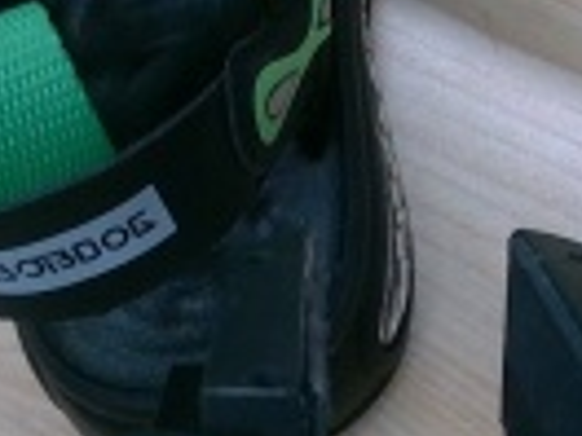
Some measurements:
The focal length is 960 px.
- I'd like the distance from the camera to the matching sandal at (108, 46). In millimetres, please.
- roughly 183 mm
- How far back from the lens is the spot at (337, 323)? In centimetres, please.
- roughly 15.4 cm
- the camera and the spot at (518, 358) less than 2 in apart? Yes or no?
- no
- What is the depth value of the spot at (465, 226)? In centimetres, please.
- roughly 18.7 cm
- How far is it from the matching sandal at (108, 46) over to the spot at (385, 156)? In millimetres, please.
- roughly 57 mm
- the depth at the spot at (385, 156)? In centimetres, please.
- roughly 17.1 cm
